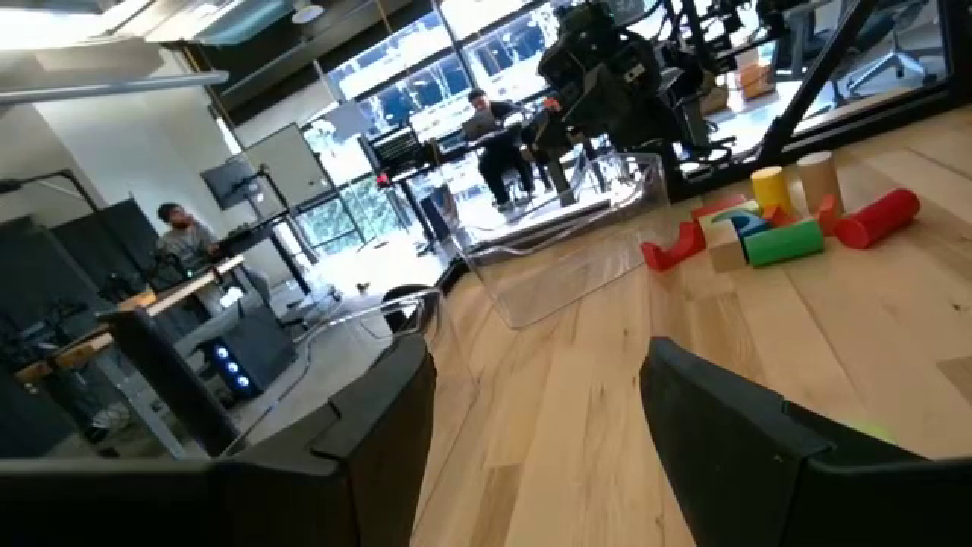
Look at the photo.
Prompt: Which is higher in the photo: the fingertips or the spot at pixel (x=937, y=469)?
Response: the fingertips

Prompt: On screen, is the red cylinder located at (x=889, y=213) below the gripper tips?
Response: no

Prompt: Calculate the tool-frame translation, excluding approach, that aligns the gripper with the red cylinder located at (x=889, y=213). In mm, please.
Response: right by 310, then down by 29

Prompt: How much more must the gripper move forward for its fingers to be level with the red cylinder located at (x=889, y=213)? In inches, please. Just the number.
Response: 11.5

